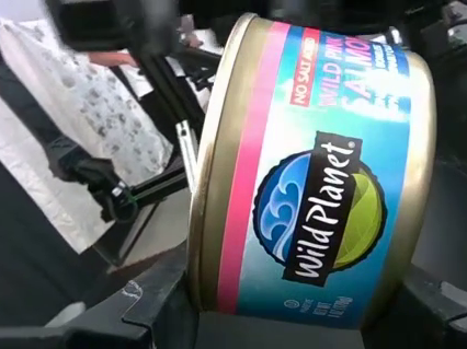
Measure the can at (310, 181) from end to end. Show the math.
Physical span: about 7.0 cm
Opposite edges: (282, 320), (341, 35)
Span in pixels = sqrt((341 - 282)^2 + (320 - 35)^2) = 291 px
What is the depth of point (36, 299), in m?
2.121
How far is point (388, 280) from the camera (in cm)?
7.4
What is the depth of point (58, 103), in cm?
273.2
